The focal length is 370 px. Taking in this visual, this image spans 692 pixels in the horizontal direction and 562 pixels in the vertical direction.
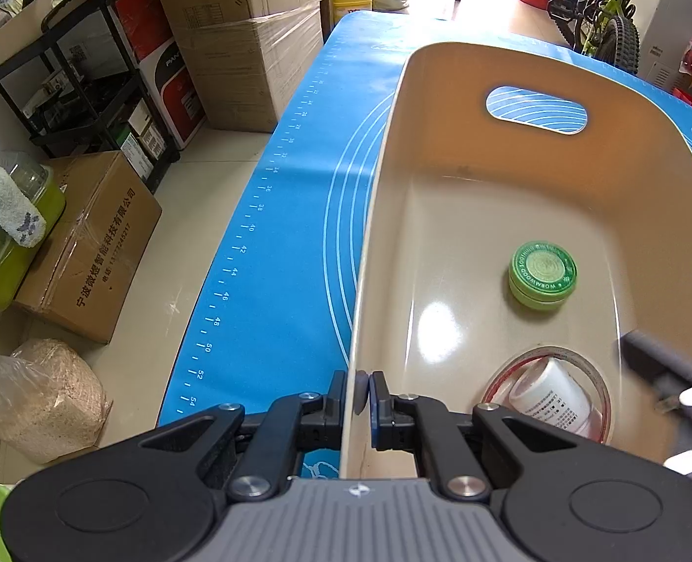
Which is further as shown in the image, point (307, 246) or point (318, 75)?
point (318, 75)

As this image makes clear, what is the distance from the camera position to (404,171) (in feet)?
0.78

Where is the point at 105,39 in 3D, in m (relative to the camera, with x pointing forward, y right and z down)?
(0.590, -0.581, -0.581)

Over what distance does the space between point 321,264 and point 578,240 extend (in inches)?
8.14

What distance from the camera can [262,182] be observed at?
303 millimetres

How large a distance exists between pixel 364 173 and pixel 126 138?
2.555 ft

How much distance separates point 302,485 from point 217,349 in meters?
0.20

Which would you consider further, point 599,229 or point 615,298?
point 599,229

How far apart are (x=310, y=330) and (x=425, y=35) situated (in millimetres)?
419

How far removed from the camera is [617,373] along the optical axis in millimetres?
202

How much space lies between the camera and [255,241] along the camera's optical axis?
277 millimetres

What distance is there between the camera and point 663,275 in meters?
0.18

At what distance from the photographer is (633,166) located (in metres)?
0.21

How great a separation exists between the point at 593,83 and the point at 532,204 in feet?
0.38

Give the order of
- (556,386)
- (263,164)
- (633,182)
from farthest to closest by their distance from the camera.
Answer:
1. (263,164)
2. (633,182)
3. (556,386)

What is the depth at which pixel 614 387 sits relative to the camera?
0.20m

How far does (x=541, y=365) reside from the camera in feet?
0.61

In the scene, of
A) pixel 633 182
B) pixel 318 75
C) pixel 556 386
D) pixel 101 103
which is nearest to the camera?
pixel 556 386

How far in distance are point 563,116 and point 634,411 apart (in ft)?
1.02

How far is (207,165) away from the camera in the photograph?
95.1cm

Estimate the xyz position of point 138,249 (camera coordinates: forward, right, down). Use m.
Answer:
(0.810, -0.517, -0.082)

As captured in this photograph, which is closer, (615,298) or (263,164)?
(615,298)

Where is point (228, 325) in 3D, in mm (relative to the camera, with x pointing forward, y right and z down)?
(247, -82, 31)
